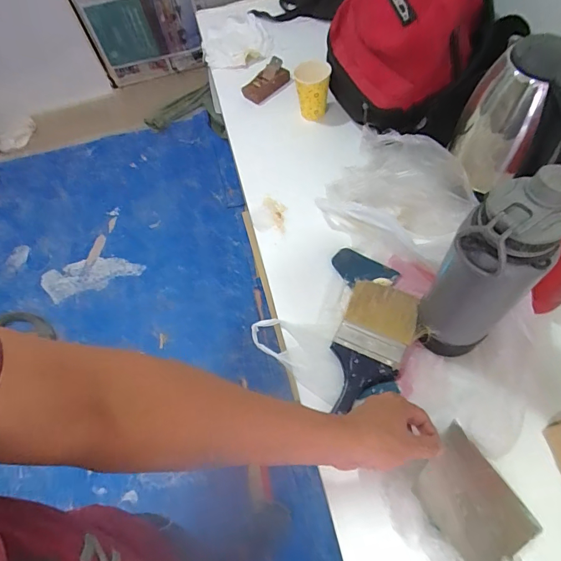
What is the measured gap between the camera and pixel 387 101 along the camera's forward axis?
69.0 cm

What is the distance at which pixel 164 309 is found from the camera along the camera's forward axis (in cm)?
150.9

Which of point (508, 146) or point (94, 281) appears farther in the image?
point (94, 281)

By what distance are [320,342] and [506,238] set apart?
30.0 cm

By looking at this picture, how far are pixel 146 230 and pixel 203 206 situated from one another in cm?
26.2

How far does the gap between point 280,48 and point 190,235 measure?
2.860 ft

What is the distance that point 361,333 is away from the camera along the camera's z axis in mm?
564

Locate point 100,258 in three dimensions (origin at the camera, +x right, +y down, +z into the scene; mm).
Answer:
(-720, -90, 1590)

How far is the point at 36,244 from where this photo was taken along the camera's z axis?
164.3cm

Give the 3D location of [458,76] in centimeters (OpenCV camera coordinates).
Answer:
(28.9, -33.1, 64.5)

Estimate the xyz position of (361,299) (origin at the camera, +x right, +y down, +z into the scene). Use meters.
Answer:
(0.121, 0.028, 0.591)

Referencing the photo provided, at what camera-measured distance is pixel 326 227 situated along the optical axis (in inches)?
27.07

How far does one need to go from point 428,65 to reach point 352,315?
1.344 ft

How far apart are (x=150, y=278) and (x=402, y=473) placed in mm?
1296

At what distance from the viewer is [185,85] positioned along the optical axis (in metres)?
1.99

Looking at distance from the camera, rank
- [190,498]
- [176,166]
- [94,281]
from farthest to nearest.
[176,166]
[94,281]
[190,498]

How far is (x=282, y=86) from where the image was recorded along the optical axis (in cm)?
84.9

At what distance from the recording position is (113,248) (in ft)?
5.44

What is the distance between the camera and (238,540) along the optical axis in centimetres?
100.4

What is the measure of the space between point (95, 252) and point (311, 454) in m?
1.46

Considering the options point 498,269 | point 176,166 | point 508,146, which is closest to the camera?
point 498,269

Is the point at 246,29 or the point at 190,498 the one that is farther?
the point at 190,498
